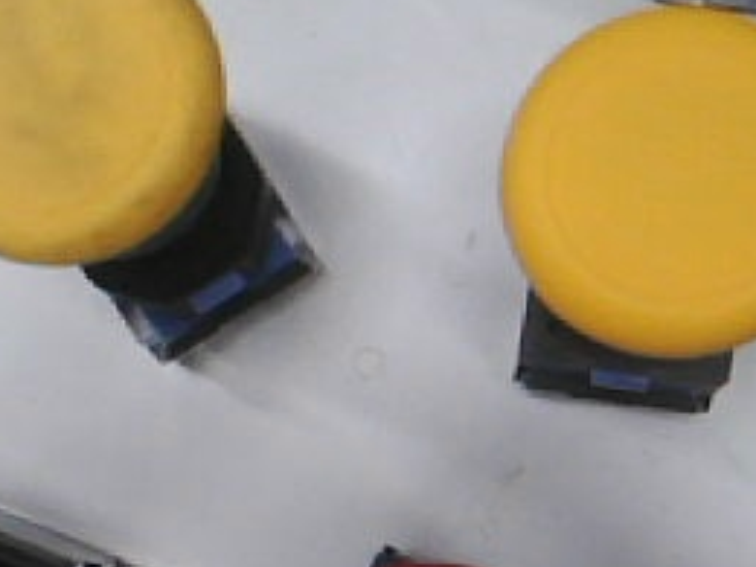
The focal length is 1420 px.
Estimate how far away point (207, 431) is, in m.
0.231
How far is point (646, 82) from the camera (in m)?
0.154
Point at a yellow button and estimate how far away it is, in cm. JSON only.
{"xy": [678, 167], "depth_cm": 15.3}
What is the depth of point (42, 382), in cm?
23.3
